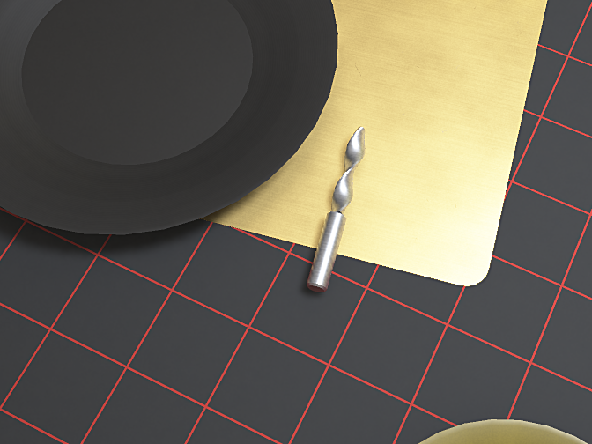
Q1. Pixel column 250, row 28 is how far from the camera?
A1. About 54.2 centimetres from the camera.

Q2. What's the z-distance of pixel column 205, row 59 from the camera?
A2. Pixel column 205, row 59 sits about 53.5 centimetres away.

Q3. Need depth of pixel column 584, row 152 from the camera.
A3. 50.5 centimetres.

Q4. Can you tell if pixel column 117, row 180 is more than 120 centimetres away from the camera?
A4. no

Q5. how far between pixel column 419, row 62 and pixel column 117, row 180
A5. ~19.3 centimetres

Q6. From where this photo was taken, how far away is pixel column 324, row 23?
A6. The depth is 52.2 centimetres.

